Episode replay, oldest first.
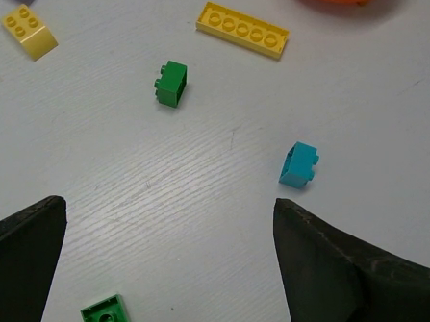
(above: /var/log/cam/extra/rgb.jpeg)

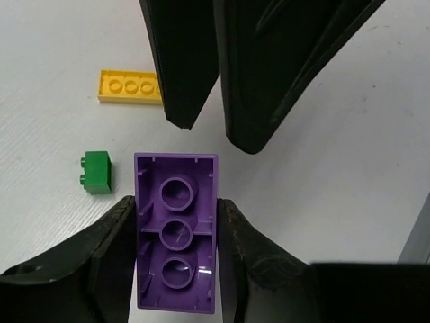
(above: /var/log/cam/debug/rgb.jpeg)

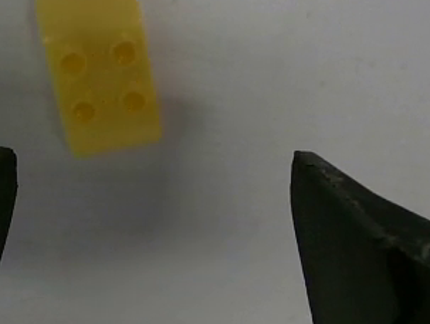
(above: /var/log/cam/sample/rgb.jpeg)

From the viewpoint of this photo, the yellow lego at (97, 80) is 174 mm away.
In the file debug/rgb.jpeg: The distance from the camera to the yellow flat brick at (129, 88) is 357 mm.
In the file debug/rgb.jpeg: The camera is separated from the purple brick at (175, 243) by 133 mm.
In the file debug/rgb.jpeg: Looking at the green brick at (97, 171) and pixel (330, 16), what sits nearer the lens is pixel (330, 16).
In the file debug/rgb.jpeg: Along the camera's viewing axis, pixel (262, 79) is 106 mm out.
